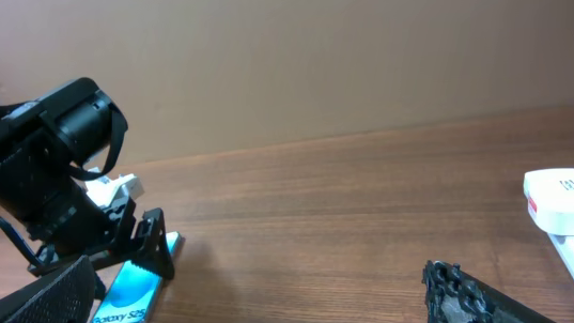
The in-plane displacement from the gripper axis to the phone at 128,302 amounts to 146 mm left and 234 mm down.
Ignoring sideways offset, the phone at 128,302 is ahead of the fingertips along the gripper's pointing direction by 200 mm.
